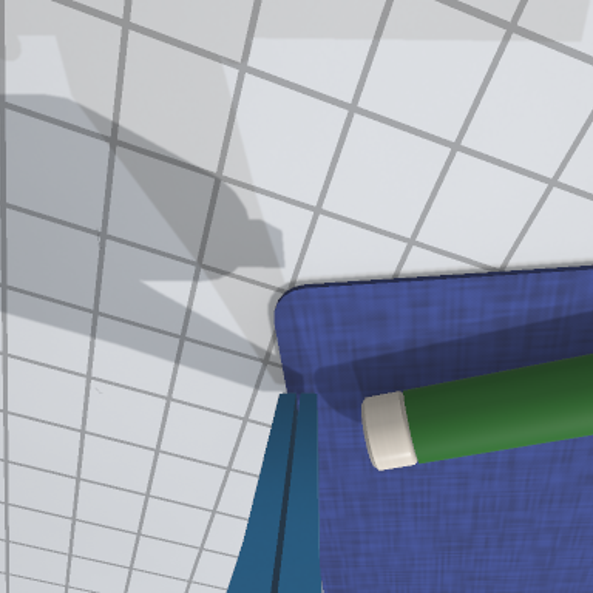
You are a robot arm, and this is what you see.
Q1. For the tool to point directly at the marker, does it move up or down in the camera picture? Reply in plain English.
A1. Up, in the image.

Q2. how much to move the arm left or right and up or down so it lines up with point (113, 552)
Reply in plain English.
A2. You'd go 6.6 centimeters to the left and 7.4 centimeters down.

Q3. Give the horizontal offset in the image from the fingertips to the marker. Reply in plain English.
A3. Estimate: 5.4 centimeters to the right.

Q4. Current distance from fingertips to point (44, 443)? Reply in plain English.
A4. 7.8 centimeters.

